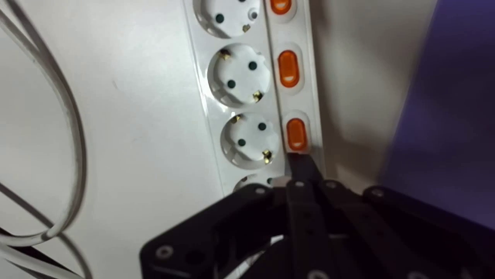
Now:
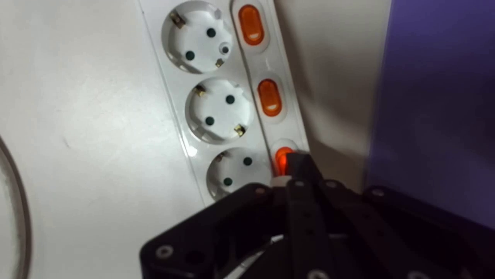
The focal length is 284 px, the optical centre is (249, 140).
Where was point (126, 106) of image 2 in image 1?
[167, 55]
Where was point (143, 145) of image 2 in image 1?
[179, 93]
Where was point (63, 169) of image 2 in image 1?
[112, 107]
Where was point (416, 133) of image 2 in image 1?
[450, 107]
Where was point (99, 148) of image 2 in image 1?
[142, 91]
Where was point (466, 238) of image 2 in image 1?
on the gripper
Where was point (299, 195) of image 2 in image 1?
on the gripper
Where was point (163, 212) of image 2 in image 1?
[193, 155]
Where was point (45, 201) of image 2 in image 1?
[97, 133]
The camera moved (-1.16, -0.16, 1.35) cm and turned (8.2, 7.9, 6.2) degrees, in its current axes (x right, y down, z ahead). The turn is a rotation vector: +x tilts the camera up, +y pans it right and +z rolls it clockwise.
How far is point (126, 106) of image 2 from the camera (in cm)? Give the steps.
In image 1: (167, 55)
Lens distortion: small
Without the rotation = (167, 55) rotated by (-8.2, -7.9, -6.2) degrees = (119, 106)
Disparity in x = 119 - 126 = -7 px, too small to triangulate
Depth ≈ 19.8 cm
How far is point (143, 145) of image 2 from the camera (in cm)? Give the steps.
In image 1: (179, 93)
Lens distortion: small
Without the rotation = (179, 93) rotated by (-8.2, -7.9, -6.2) degrees = (134, 143)
Disparity in x = 134 - 143 = -9 px, too small to triangulate
Depth ≈ 20.2 cm
